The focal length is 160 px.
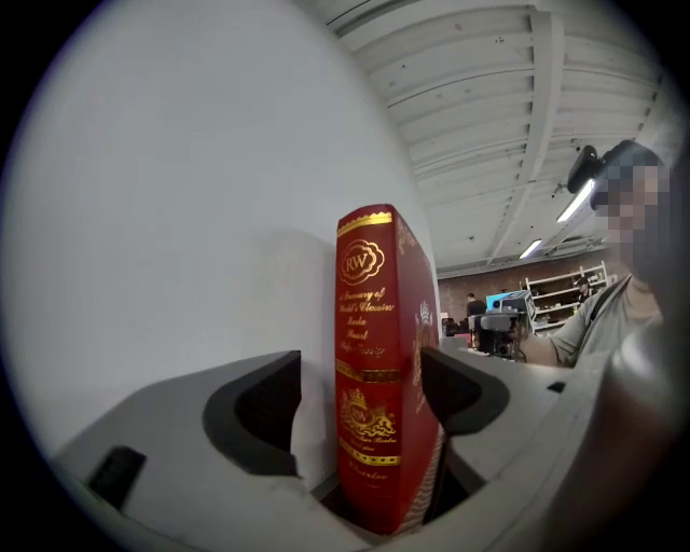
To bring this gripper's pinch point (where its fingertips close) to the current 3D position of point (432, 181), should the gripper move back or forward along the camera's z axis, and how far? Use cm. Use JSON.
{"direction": "forward", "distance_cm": 150.9}

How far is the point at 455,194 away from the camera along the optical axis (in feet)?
5.81

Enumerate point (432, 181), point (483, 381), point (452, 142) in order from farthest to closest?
point (432, 181) → point (452, 142) → point (483, 381)

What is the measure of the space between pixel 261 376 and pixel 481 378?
0.10 meters

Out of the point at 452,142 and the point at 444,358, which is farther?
the point at 452,142

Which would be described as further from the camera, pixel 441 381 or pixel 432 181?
pixel 432 181

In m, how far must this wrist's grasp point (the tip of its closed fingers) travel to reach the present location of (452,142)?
1.84

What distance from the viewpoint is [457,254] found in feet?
12.30

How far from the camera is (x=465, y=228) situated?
2494mm

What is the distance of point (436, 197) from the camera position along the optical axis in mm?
1880

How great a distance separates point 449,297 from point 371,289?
17.683 feet

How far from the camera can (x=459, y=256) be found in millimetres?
3785

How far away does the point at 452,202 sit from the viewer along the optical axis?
1.92m

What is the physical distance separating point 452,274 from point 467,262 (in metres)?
0.56

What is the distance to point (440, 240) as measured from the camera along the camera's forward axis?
304.5cm

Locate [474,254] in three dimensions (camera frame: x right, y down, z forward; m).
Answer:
(3.282, -0.482, 3.641)

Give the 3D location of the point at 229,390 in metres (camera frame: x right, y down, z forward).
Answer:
(-0.052, 0.050, 0.051)

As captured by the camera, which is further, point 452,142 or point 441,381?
point 452,142

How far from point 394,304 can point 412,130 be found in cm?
163.6

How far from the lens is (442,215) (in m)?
2.24

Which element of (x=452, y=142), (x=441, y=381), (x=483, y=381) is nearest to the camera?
(x=483, y=381)

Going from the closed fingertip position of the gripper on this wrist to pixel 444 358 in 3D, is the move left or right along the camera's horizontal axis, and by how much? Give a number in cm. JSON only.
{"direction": "right", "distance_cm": 4.8}

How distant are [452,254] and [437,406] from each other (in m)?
4.53

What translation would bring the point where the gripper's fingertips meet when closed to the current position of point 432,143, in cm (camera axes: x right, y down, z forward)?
(75.1, -123.8, 104.6)

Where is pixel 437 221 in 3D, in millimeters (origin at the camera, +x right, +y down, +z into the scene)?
(1443, -857, 2432)

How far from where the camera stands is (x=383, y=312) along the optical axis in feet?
0.34

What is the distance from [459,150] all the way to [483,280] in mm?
4361
